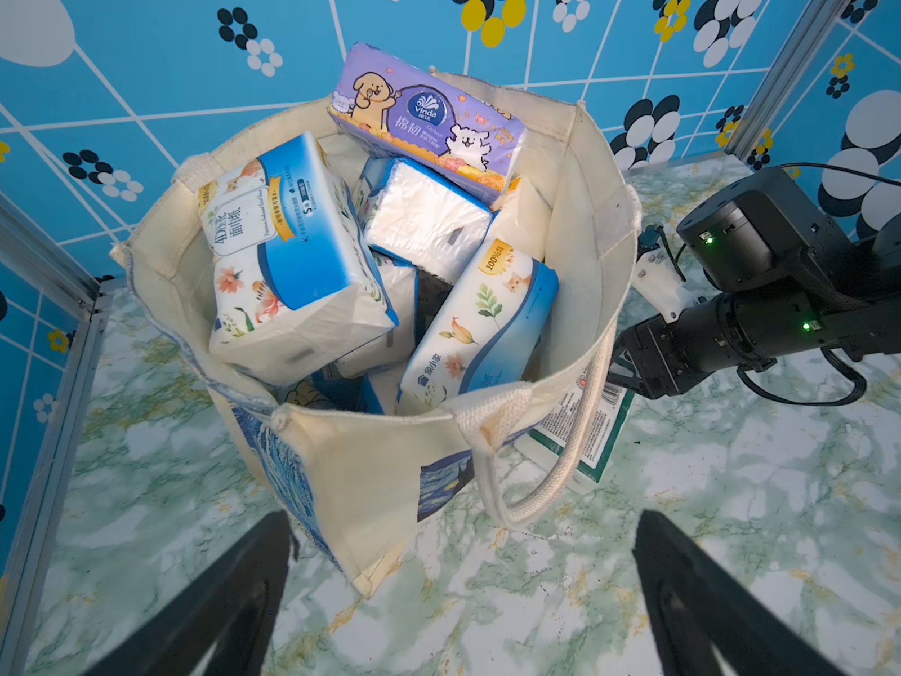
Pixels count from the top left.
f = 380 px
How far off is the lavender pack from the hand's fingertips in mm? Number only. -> 253
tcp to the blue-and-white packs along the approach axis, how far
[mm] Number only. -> 162
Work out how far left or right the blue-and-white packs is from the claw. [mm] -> right: 14
